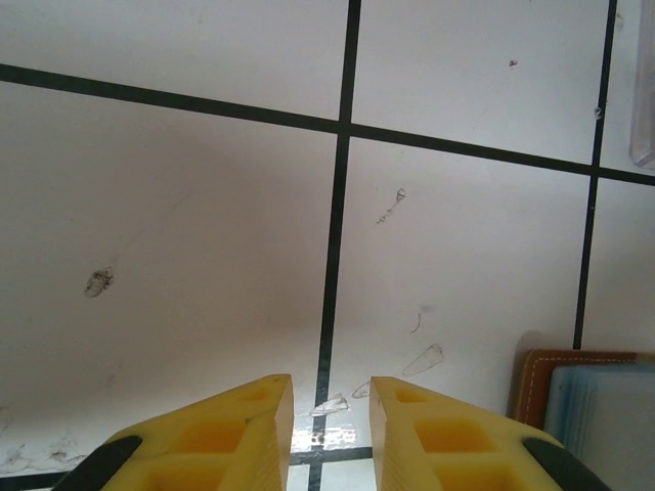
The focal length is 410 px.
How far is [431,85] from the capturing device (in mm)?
128

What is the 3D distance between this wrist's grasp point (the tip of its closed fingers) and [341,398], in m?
0.03

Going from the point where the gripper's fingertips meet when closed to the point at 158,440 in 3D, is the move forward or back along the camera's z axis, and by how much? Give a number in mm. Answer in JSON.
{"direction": "back", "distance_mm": 31}

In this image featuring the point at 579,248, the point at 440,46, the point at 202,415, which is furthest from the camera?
the point at 579,248

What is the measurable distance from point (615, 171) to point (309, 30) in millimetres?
126

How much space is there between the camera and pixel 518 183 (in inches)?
5.52

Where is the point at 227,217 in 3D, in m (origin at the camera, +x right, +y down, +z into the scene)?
(-0.027, -0.008, 0.112)

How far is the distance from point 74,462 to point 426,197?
4.87 inches

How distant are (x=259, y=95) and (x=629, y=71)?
14.2cm

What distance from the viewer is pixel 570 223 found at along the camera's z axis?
0.15 m

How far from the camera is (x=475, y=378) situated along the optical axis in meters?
0.14

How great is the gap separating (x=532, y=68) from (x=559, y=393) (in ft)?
0.37

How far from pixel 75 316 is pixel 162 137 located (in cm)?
5.1

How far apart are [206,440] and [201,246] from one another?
0.05 m

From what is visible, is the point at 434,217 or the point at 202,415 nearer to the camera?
the point at 202,415

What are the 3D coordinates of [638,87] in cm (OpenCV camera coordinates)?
(12.0, -6.2, 15.4)

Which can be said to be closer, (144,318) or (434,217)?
(144,318)

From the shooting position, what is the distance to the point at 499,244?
0.457 ft

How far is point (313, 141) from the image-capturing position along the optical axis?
11.8 cm

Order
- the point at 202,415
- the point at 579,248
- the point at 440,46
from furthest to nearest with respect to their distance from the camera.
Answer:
the point at 579,248 → the point at 440,46 → the point at 202,415

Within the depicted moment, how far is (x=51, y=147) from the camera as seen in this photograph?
0.324 feet

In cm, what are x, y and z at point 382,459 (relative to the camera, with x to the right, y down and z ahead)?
(1.1, 4.0, 7.7)

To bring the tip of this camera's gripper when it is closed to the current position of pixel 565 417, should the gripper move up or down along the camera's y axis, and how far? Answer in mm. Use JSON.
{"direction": "down", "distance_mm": 24}

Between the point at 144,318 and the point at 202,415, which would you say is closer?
the point at 202,415

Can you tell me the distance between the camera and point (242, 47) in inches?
4.36

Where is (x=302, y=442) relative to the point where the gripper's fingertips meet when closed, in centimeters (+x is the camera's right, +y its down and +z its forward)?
(-0.8, 2.5, 2.8)

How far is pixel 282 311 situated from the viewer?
0.12 m
